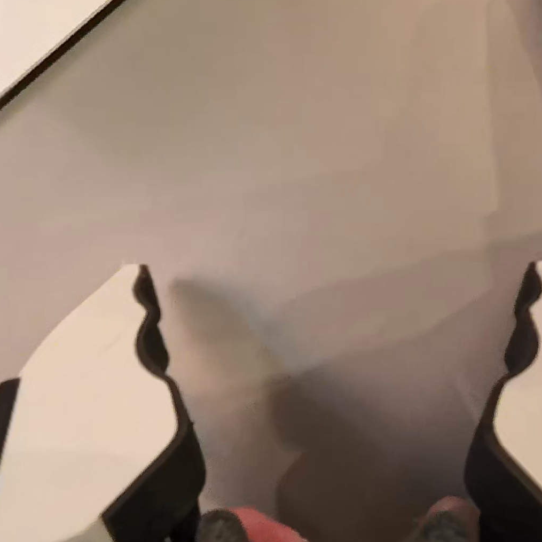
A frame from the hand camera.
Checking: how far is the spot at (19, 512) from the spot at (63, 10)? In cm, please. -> Approx. 17.2 centimeters
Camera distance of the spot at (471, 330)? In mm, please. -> Approx. 128 millimeters
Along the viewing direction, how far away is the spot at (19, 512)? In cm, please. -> Approx. 6.5 centimeters
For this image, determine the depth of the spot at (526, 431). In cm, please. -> Approx. 6.4 centimeters
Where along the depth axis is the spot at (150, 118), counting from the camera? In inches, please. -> Approx. 6.5 inches
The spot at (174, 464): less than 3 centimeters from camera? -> No
